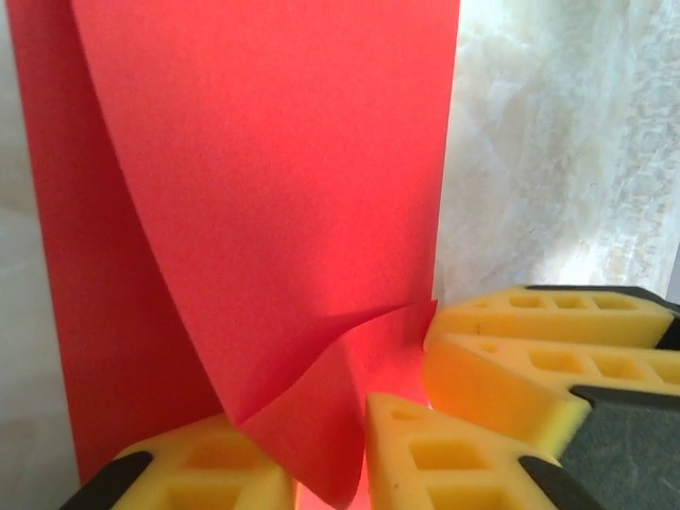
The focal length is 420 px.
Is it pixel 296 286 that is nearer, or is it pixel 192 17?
pixel 192 17

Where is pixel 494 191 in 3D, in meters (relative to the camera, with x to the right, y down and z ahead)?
(0.056, -0.023, 0.145)

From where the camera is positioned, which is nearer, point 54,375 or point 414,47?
point 54,375

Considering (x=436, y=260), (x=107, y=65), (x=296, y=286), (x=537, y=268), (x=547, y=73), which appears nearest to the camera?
(x=107, y=65)

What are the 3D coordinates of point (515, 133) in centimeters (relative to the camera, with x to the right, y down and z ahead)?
(6.4, -4.4, 14.6)

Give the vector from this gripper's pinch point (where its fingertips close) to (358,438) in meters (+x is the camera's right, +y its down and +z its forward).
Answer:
(0.005, 0.007, 0.002)

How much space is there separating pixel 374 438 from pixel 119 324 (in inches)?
1.89

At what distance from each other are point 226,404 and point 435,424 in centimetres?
3.8

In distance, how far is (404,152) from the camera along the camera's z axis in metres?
0.105

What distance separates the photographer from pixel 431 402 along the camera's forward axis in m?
0.101

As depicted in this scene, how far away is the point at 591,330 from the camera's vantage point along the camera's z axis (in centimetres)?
9.8

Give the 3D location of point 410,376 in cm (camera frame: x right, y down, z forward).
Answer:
(2.2, 3.4, 12.1)

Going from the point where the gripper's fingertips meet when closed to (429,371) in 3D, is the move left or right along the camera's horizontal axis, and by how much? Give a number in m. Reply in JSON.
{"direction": "right", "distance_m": 0.023}

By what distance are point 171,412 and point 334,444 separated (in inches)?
1.31

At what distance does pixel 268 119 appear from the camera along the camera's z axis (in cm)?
7.5

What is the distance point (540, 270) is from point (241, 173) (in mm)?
163

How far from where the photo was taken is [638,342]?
0.317ft

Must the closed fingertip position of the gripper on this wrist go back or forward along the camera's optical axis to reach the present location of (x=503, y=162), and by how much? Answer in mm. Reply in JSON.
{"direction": "forward", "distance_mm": 51}

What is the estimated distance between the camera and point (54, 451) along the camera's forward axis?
0.065m

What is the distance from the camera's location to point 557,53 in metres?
0.156

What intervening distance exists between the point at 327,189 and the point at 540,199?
12.3cm

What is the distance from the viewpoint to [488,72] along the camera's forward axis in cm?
12.6

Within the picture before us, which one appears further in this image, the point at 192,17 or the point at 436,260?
the point at 436,260

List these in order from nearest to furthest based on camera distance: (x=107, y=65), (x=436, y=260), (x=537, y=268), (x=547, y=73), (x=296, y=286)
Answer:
1. (x=107, y=65)
2. (x=296, y=286)
3. (x=436, y=260)
4. (x=547, y=73)
5. (x=537, y=268)

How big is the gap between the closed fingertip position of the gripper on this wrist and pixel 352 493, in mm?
20

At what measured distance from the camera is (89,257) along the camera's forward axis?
0.061m

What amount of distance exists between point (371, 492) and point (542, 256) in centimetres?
14.4
